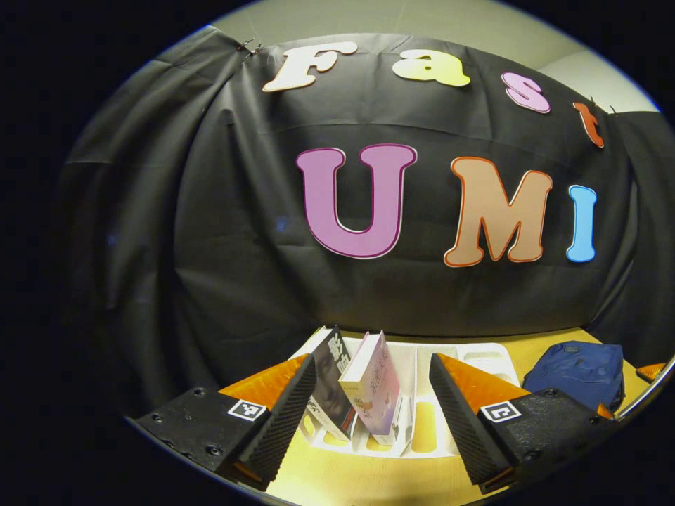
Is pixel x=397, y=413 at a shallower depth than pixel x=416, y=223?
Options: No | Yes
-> Yes
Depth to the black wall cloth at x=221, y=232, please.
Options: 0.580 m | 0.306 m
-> 0.580 m
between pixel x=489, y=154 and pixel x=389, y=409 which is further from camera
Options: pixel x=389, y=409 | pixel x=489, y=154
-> pixel x=489, y=154
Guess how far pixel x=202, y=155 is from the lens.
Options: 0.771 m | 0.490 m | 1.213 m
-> 0.490 m
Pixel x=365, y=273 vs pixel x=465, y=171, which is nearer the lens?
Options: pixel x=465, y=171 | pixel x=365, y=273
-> pixel x=465, y=171
